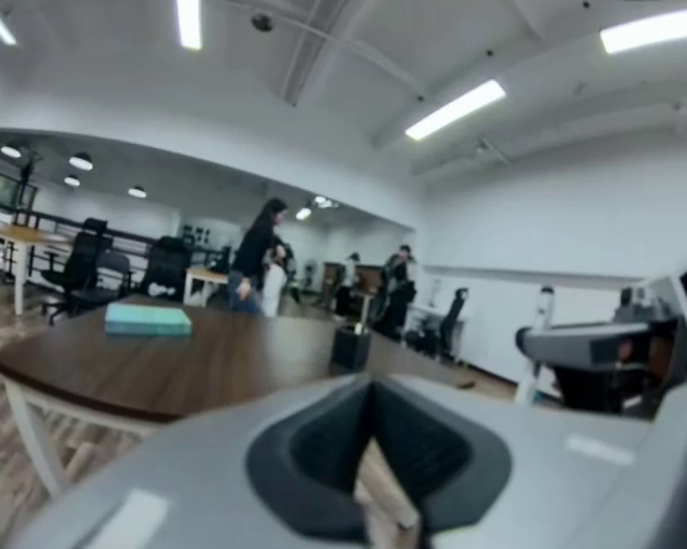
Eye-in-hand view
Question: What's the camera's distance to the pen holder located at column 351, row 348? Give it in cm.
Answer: Maybe 60.8 cm.

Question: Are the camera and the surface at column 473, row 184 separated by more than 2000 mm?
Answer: yes

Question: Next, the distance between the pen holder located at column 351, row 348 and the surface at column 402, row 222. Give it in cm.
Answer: About 348.2 cm, straight-line.

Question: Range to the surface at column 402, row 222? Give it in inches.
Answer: It's 147.2 in away.

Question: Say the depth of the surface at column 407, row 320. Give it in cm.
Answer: I'd estimate 361.9 cm.

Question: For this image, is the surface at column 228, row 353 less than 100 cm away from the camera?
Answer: yes

